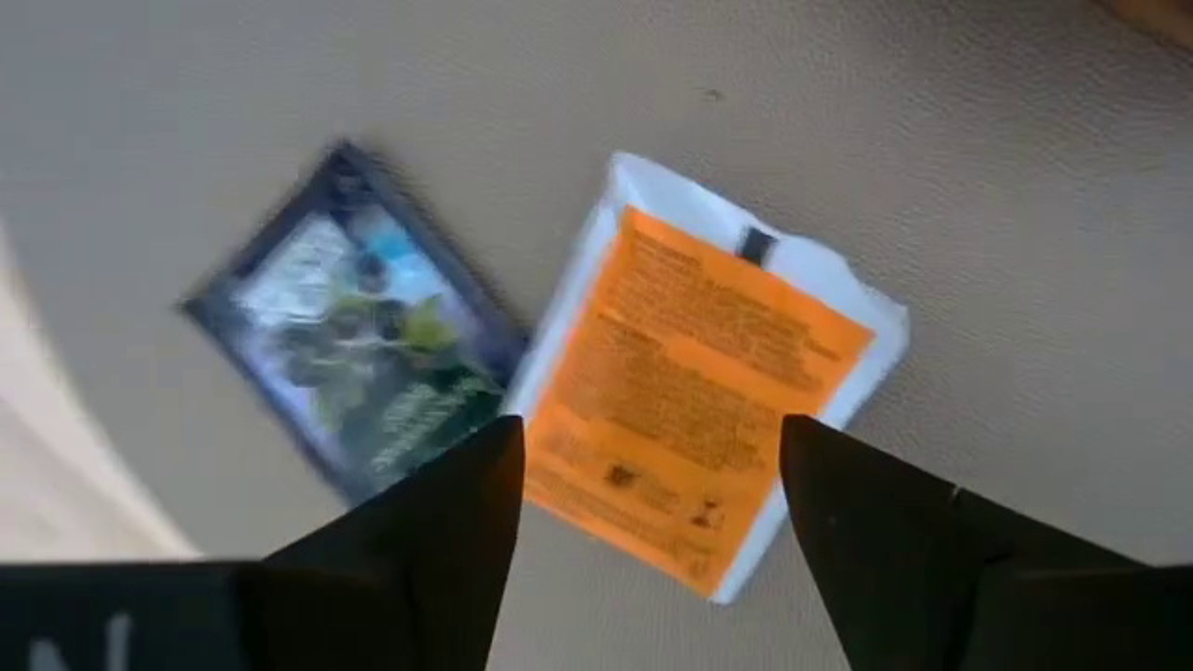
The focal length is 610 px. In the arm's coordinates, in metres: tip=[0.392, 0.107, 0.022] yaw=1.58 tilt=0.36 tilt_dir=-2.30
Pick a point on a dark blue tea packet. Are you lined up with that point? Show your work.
Dark blue tea packet: at (355, 319)
Spot straight below the gripper: (676, 417)
Offset right in the image ≈ -0.077 m
Offset up in the image ≈ 0.021 m
Image right, in the arm's axes = (cos(yaw), sin(yaw)) = (cos(1.58), sin(1.58)) = (-0.009, 1.000)
Image up, in the arm's axes = (-sin(yaw), cos(yaw)) = (-1.000, -0.009)
Move = offset right × image right + offset up × image up = -0.077 × (-0.009, 1.000) + 0.021 × (-1.000, -0.009) = (-0.020, -0.077) m
New position = tip + move = (0.392, 0.107) + (-0.020, -0.077) = (0.372, 0.030) m
Distance to move = √((-0.020)² + (-0.077)²) = 0.080 m
Lined up (within 0.02 m)? 0.080 ≥ 0.02, so no
